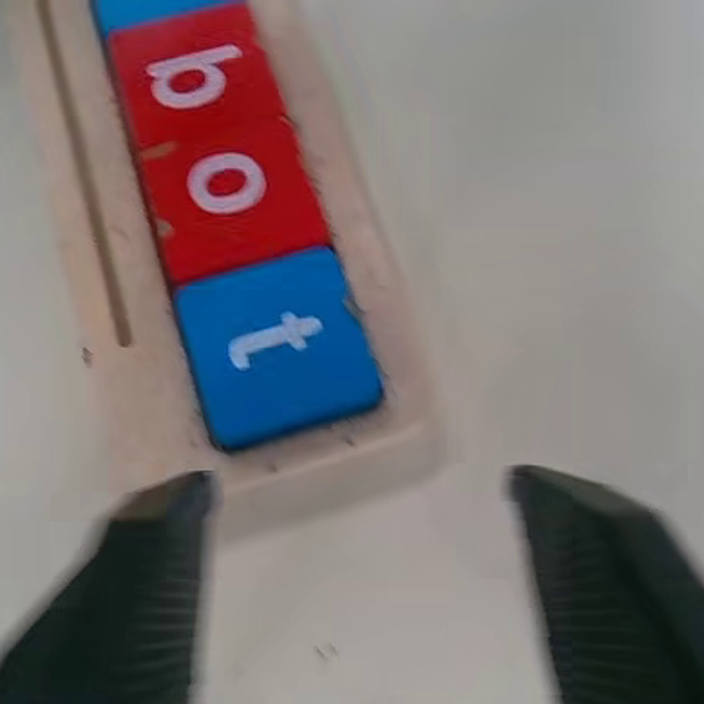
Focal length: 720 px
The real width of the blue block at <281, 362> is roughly 0.03 meters.
